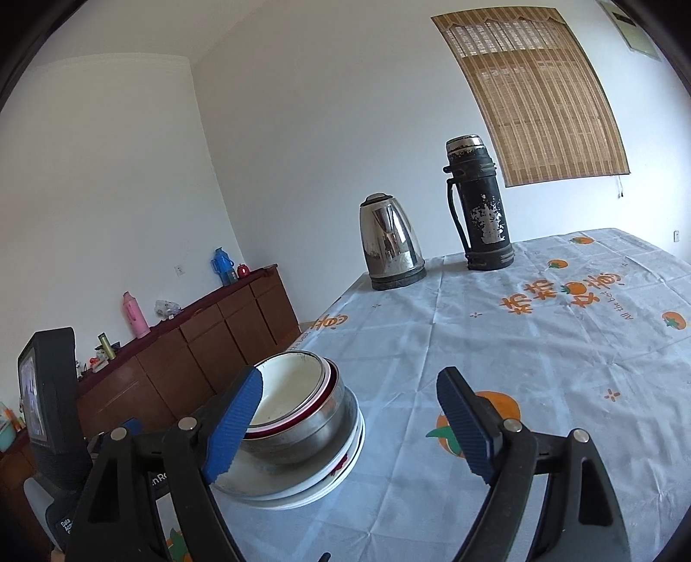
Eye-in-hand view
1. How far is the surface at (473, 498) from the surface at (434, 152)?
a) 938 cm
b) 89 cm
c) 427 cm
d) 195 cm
d)
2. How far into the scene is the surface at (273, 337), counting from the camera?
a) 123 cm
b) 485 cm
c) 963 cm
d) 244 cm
d)
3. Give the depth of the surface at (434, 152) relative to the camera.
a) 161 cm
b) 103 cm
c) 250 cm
a)
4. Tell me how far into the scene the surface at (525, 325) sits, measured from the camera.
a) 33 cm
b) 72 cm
a)
